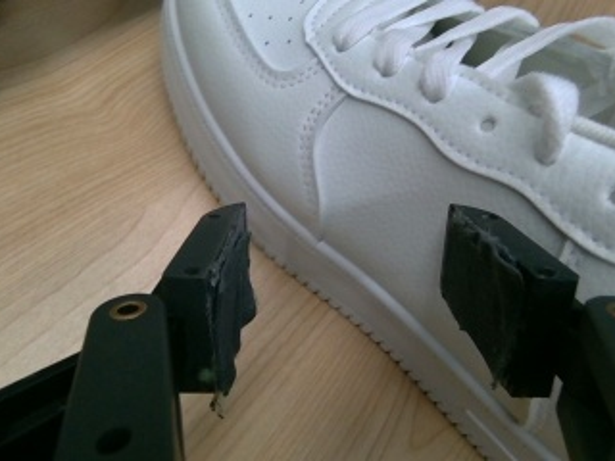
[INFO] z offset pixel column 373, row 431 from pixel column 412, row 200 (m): 0.032
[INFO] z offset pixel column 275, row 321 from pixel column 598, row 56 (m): 0.043
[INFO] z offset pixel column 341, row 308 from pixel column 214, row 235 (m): 0.069
